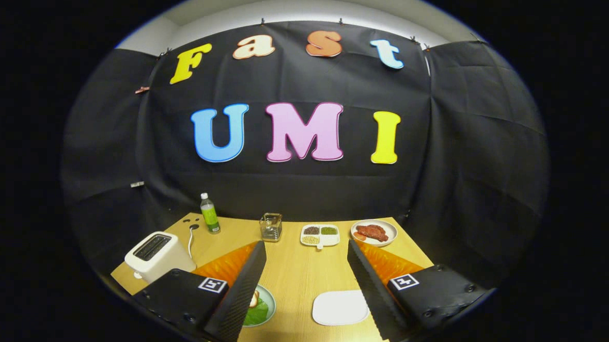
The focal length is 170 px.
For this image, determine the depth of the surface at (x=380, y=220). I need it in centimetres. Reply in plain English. The surface at (x=380, y=220) appears at a camera distance of 69.9 cm.
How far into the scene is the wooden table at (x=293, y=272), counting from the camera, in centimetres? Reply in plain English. In camera coordinates, the wooden table at (x=293, y=272) has a depth of 45.5 cm.
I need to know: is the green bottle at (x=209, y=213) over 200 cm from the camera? No.
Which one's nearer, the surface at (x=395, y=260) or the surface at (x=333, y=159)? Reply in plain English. Out of the surface at (x=395, y=260) and the surface at (x=333, y=159), closest to the camera is the surface at (x=395, y=260).
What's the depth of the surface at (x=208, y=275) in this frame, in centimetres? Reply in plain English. The surface at (x=208, y=275) is at a depth of 7.4 cm.
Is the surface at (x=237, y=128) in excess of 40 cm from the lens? Yes.
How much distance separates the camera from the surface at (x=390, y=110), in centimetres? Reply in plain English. The estimated depth of the surface at (x=390, y=110) from the camera is 72.8 cm.
